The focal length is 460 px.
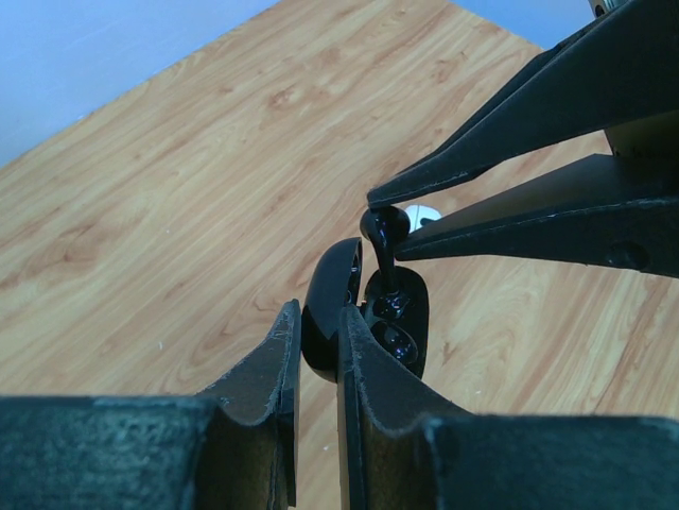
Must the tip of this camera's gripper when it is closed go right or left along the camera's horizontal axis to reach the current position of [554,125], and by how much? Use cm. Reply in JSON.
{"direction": "right", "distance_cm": 5.4}

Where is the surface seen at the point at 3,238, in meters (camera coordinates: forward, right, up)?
(0.456, -0.344, 0.017)

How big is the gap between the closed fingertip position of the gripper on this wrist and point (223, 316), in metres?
0.309

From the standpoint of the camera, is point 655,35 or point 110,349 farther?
point 110,349

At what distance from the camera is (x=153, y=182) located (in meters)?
0.509

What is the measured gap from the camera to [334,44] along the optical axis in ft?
2.183

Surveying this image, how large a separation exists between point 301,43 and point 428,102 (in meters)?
0.205

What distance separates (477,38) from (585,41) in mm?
698

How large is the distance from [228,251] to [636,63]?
1.396ft

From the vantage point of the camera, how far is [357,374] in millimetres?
91

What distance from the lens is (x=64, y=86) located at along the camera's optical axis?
1.663 feet

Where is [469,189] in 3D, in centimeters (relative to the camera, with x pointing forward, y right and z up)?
(54.7, 15.3, 7.7)

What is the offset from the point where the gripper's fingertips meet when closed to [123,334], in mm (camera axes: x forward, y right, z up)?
(269, -195, -55)

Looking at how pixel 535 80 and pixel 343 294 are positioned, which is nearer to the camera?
pixel 535 80

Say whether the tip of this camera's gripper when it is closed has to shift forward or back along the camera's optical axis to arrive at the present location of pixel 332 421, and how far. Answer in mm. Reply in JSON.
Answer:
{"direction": "forward", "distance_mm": 248}

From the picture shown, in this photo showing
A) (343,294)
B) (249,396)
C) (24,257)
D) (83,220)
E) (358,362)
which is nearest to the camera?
(249,396)

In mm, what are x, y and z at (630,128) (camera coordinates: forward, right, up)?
(105, 66, 29)

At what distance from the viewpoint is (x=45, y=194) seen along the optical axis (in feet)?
1.600

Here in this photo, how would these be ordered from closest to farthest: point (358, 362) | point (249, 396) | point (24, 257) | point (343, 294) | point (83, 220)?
point (249, 396)
point (358, 362)
point (343, 294)
point (24, 257)
point (83, 220)

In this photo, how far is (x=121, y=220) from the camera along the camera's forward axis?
0.480 metres

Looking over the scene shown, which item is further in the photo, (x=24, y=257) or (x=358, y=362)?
(x=24, y=257)

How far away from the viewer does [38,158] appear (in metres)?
0.511

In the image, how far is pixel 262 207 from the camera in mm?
506

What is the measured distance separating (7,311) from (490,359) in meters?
0.458

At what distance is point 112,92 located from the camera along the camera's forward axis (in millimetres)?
562

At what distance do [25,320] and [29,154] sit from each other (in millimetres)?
211

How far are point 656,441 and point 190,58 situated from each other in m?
0.690
